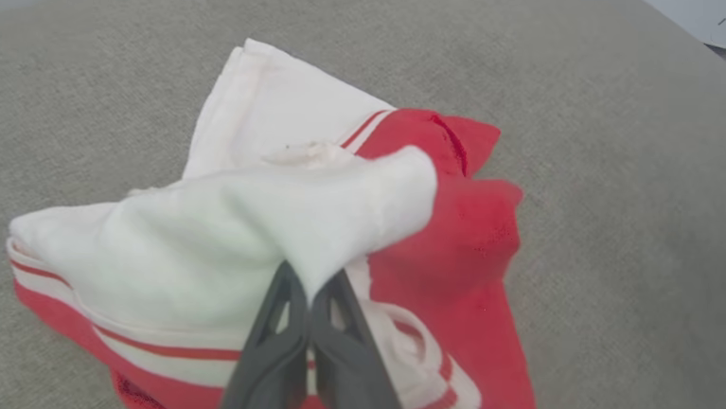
Tell me which of pixel (89, 149) and pixel (630, 200) is more distant from the lens.
Answer:
Pixel (630, 200)
Tell me which of pixel (704, 249) and pixel (532, 326) is more distant from the lens.
Answer:
Pixel (704, 249)
Tell me which of pixel (648, 206) and pixel (25, 128) is more distant from the lens.
Answer:
Pixel (648, 206)
What is the Euclidean distance between pixel (704, 249) and pixel (532, 326)?
Answer:
Approximately 14.3 centimeters
